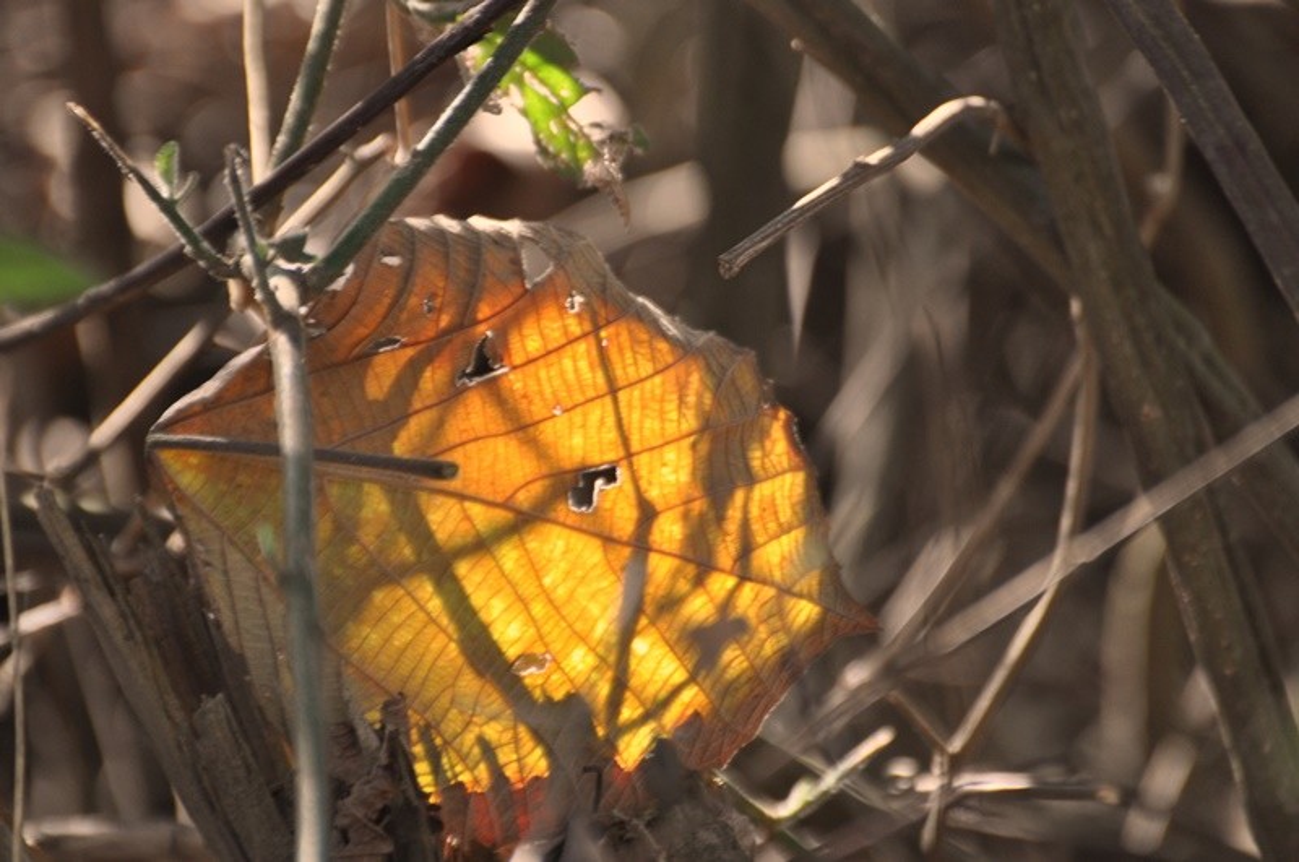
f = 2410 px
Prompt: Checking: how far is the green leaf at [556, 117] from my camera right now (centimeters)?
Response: The depth is 35.9 cm.

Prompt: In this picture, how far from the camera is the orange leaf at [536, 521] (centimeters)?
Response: The camera is 31.6 cm from the orange leaf at [536, 521].

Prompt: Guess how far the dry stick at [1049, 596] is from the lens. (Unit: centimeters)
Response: About 39.7 cm.

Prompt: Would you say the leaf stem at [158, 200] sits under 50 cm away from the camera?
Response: Yes.

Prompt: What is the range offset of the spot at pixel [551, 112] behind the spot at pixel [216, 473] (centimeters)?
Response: by 5.7 cm

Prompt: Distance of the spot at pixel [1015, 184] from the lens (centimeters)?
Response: Roughly 38.2 cm from the viewpoint.

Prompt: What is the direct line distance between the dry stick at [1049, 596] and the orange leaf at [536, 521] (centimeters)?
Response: roughly 11.5 cm

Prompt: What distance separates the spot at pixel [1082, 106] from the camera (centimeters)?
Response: Its depth is about 36.8 cm.

